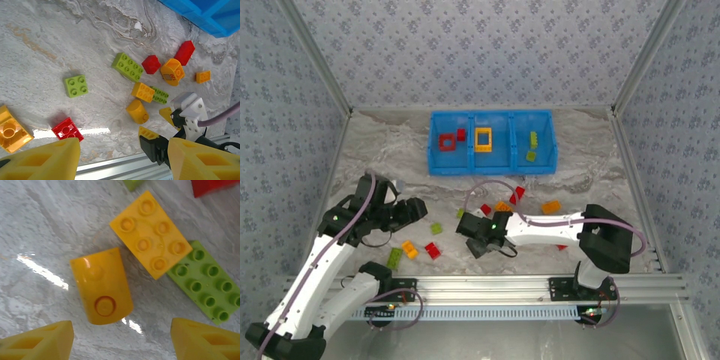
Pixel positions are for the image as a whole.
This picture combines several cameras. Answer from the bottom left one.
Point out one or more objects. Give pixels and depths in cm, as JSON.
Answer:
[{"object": "green plate", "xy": [205, 282], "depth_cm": 11.2}, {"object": "flat orange brick", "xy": [154, 233], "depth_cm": 9.5}, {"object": "rounded orange brick", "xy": [102, 288], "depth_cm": 8.9}]

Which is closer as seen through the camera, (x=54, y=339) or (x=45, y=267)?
(x=54, y=339)

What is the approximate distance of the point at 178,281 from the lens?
0.362 feet

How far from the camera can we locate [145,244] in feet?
0.315

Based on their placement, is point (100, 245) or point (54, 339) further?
point (100, 245)

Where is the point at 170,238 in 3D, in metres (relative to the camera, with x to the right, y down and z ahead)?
(0.032, -0.020, 0.096)

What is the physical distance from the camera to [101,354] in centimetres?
13.0

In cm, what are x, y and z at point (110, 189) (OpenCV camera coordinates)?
(-0.7, -5.8, 10.8)

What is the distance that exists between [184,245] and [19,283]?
123mm

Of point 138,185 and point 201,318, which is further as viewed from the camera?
point 201,318

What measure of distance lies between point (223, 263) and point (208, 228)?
0.031 m

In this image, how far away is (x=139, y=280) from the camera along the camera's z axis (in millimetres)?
120

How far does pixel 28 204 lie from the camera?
0.353 ft

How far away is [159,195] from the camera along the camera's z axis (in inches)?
4.31

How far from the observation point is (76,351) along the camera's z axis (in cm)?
12.9

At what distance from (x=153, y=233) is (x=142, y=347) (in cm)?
9.6

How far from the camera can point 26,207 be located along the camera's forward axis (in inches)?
4.25

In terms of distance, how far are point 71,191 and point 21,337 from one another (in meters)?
0.095
